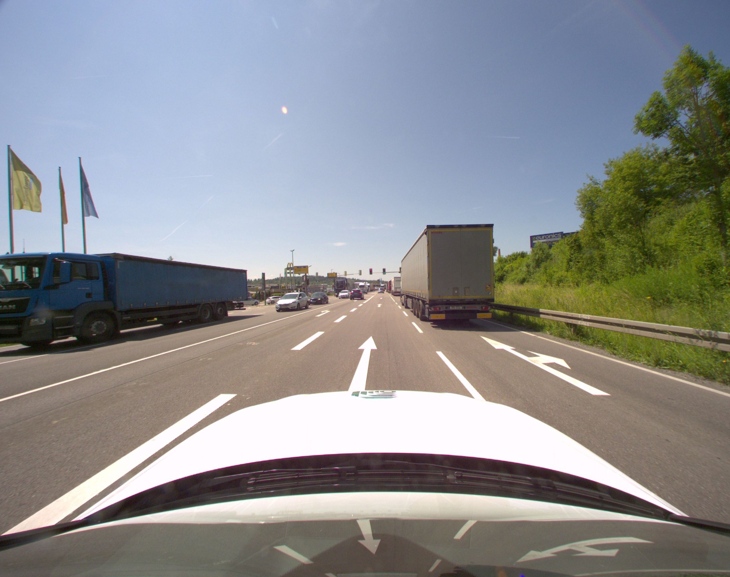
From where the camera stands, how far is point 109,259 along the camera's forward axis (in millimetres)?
9970

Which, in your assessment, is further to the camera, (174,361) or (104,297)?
(104,297)

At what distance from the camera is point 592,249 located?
79.1 feet

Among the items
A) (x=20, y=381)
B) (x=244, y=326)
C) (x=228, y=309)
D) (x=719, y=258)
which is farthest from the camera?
(x=228, y=309)

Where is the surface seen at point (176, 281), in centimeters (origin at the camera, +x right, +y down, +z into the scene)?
(-905, -24, 1273)

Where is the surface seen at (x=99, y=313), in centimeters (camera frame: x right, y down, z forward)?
(-925, 92, 935)

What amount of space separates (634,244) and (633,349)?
19.1 m

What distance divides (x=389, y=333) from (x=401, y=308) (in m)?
12.0

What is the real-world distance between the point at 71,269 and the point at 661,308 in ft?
72.9

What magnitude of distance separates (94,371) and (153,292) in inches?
284

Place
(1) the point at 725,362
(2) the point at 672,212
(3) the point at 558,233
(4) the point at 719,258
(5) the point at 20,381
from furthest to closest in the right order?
(3) the point at 558,233 → (2) the point at 672,212 → (4) the point at 719,258 → (5) the point at 20,381 → (1) the point at 725,362

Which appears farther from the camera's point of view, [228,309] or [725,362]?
[228,309]

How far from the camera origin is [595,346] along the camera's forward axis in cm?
720

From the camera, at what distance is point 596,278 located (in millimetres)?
23340

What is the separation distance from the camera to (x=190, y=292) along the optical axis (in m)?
13.7

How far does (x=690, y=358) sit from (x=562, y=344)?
103 inches

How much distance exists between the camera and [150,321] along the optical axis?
37.4ft

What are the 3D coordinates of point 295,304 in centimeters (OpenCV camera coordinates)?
(-596, 138, 2164)

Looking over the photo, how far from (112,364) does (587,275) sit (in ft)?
101

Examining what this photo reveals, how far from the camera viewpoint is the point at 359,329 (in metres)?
10.5

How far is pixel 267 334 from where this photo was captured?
30.8 feet

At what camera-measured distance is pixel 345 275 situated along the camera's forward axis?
233ft

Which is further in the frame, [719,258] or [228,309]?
[228,309]
